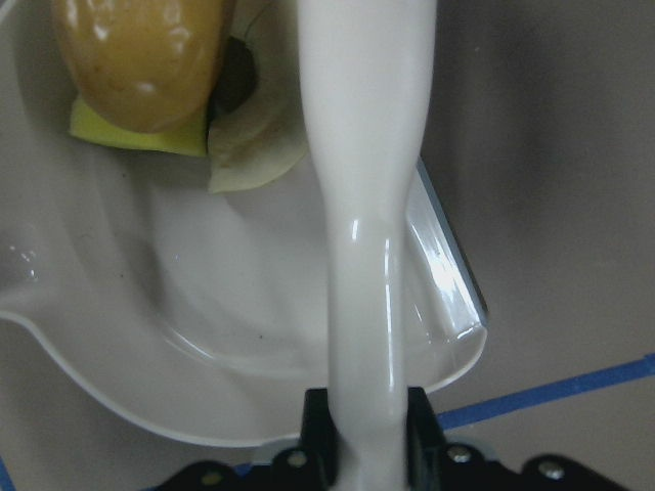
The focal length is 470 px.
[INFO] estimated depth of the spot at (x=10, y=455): 27.4 cm
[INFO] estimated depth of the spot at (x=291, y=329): 24.0 cm
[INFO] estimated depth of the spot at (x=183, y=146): 20.9 cm
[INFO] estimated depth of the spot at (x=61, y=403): 26.4 cm
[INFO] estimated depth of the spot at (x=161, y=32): 15.6 cm
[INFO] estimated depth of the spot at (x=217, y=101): 21.8 cm
